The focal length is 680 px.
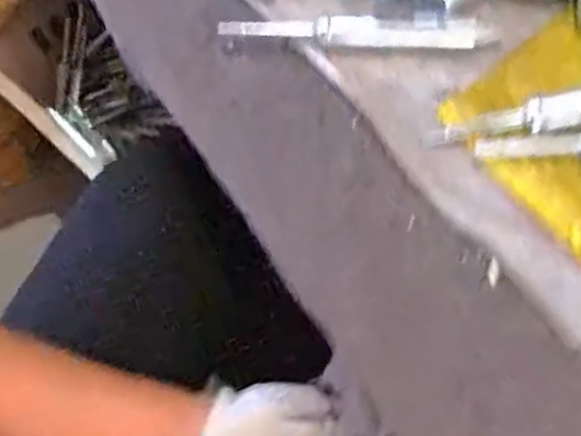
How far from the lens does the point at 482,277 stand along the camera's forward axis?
12.64 inches

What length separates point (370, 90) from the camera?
364mm

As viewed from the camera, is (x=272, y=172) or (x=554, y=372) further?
(x=272, y=172)

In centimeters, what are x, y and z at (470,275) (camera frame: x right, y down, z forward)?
(8.7, 2.8, 32.2)

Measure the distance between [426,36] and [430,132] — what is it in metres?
0.059

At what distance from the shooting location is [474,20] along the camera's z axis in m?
0.367

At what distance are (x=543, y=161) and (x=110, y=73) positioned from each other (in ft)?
2.287

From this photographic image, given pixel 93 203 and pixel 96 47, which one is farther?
pixel 96 47

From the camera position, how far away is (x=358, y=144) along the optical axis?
35.6cm

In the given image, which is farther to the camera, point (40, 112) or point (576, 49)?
point (40, 112)

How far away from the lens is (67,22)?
83.8cm

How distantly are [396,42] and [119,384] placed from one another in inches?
10.14

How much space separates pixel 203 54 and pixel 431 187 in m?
0.158

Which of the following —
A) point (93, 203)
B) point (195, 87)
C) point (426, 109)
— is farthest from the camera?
point (93, 203)

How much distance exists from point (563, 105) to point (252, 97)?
6.57 inches

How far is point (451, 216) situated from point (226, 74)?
153 millimetres

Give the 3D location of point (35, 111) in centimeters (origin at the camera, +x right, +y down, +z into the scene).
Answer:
(-29.2, -12.5, 81.2)

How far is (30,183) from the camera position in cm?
105.0

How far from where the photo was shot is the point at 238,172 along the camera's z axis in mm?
370

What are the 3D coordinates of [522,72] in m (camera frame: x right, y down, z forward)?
(0.129, -0.081, 0.359)

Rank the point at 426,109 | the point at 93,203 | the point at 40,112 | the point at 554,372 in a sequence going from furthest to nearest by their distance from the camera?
1. the point at 40,112
2. the point at 93,203
3. the point at 426,109
4. the point at 554,372

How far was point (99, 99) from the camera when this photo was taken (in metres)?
0.864

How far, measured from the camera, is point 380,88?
36.3 centimetres
